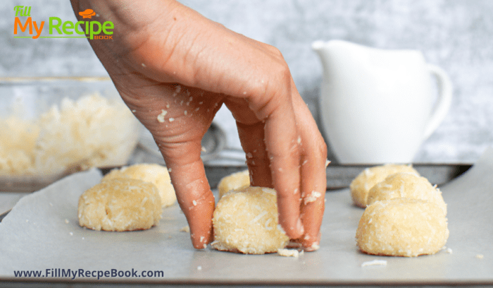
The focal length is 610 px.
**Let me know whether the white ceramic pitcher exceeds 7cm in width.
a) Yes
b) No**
a)

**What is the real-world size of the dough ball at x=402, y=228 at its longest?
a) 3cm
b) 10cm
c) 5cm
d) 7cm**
c)

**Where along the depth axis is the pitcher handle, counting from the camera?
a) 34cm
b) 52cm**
b)

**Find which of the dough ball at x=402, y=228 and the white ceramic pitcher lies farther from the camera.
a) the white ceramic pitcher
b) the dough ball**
a)

